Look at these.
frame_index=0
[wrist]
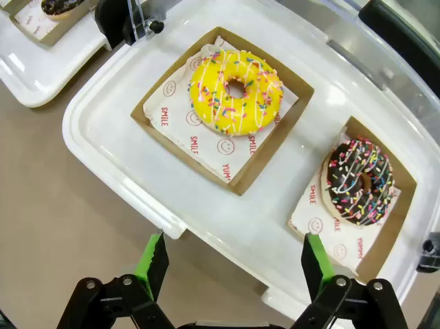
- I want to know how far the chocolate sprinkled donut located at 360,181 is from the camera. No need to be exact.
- roughly 22 centimeters
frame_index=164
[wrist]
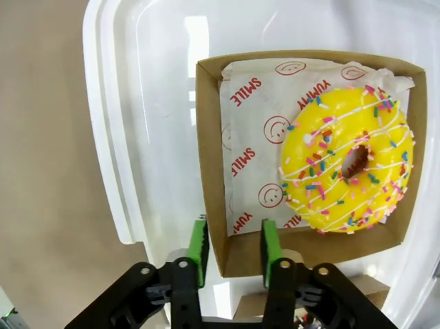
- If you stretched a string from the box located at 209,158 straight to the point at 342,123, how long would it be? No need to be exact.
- roughly 7 centimeters
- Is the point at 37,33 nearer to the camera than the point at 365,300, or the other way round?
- the point at 365,300
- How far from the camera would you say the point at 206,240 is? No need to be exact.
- roughly 13 centimeters
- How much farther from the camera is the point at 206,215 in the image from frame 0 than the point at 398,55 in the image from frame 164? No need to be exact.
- 11 centimeters
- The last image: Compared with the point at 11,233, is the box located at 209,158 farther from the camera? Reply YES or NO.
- NO
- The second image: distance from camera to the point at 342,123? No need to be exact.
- roughly 12 centimeters
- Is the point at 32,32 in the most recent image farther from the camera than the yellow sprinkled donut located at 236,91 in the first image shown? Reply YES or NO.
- NO
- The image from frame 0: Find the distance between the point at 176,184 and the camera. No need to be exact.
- roughly 24 centimeters
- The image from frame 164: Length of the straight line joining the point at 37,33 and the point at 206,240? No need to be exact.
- roughly 19 centimeters
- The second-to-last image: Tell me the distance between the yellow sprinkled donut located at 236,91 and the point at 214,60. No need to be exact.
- roughly 4 centimeters
